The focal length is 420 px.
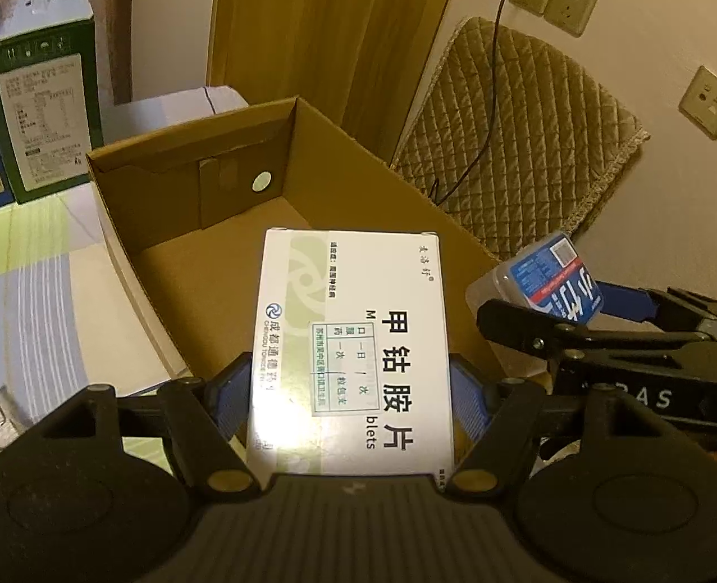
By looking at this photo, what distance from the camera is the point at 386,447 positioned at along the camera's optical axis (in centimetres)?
11.5

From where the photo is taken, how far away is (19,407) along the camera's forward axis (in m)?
0.221

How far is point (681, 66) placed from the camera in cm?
40.0

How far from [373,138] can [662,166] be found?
0.563m

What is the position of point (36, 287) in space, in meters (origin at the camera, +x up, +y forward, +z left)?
(-0.002, 0.285, 0.282)

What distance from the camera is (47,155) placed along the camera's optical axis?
314mm

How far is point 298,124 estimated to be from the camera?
336 millimetres

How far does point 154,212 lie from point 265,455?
11.12 inches

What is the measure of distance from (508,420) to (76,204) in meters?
0.438

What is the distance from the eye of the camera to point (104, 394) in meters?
0.082

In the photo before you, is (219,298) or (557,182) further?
(557,182)

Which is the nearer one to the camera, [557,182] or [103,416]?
[103,416]

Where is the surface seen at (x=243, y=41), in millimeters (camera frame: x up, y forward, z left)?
(401, 568, 186)

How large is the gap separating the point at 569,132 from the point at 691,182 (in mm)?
221

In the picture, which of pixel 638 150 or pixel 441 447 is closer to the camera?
pixel 441 447

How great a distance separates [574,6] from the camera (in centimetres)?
47.0

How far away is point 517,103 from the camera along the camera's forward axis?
582mm

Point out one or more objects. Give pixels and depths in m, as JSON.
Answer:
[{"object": "patterned tablecloth", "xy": [37, 260], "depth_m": 0.301}, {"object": "green carton", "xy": [48, 97], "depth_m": 0.272}, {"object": "white medicine box", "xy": [357, 350], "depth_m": 0.125}, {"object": "open cardboard box", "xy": [222, 238], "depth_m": 0.373}]
